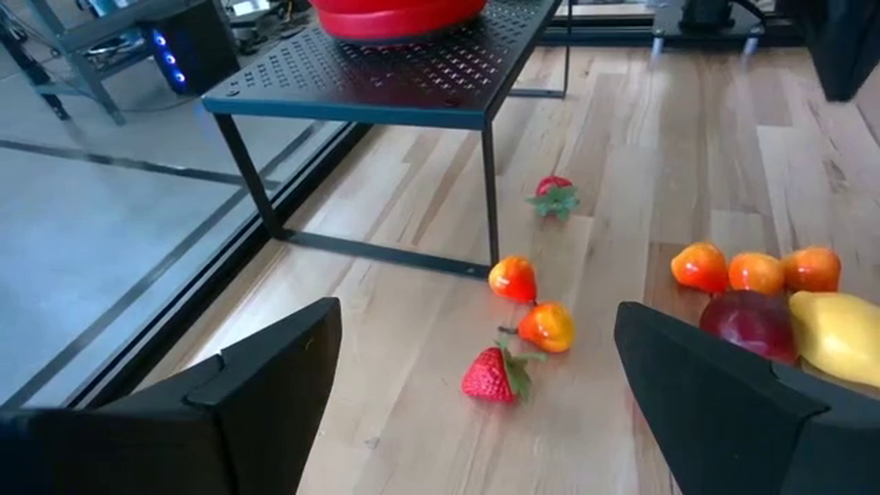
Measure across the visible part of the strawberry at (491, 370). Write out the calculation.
Real size ≈ 3.5 cm
Opposite edges: (471, 363), (529, 384)
Size in pixels = √((529 - 471)² + (384 - 363)²) = 62 px
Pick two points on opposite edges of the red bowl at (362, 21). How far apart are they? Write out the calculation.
Real size ≈ 11.1 cm
Opposite edges: (321, 22), (462, 22)
Size in pixels = 462 - 321 = 141 px
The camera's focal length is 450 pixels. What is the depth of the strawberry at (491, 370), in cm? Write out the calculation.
Depth = focal length × real size / size in pixels = 450 × 3.5 / 62 = 25.4 cm
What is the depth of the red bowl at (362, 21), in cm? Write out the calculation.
Depth = focal length × real size / size in pixels = 450 × 11.1 / 141 = 35.4 cm
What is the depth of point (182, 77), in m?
2.899
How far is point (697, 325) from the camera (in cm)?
28.7
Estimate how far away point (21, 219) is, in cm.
210.3
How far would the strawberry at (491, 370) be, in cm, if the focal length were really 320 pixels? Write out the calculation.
Depth = focal length × real size / size in pixels = 320 × 3.5 / 62 = 18.1 cm
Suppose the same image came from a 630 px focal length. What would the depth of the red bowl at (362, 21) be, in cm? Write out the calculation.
Depth = focal length × real size / size in pixels = 630 × 11.1 / 141 = 49.6 cm
